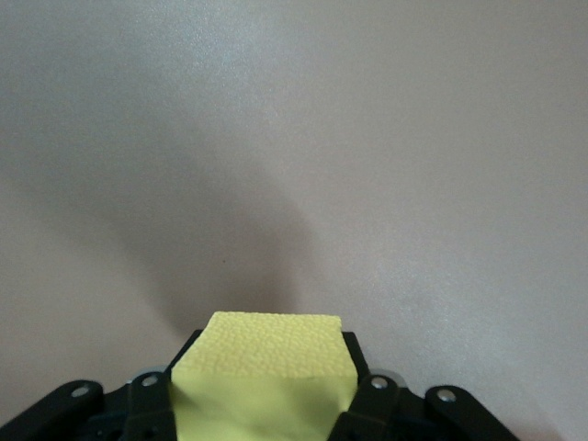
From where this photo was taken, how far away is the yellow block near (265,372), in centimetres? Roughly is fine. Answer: 11
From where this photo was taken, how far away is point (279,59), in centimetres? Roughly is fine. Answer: 21
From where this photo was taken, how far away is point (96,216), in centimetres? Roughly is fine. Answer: 22
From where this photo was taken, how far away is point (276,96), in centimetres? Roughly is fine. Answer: 21
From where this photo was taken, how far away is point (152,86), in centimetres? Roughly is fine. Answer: 21
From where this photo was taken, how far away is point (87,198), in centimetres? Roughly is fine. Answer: 22
